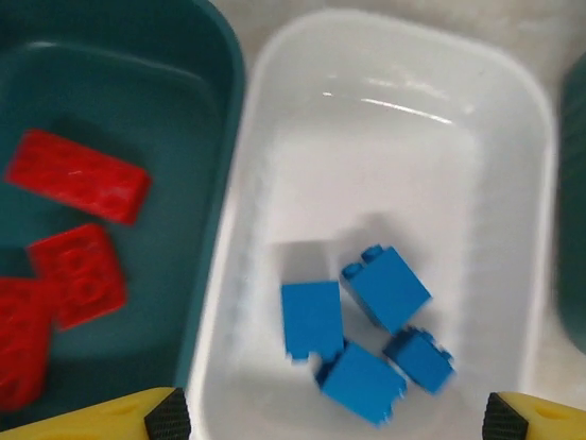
Which way does the dark teal container at [203, 74] need to move, left or right, to be horizontally centred in the photo?
(1) left
(2) right
(2) right
Which horizontal direction does the dark teal container at [203, 74] take toward the white container at [393, 139] in this image, right or left?
(1) right
(2) left
(1) right
In the camera frame, which vertical direction should the end effector take to avoid the white container at [393, 139]: down or up?
(1) up
(2) down
(2) down
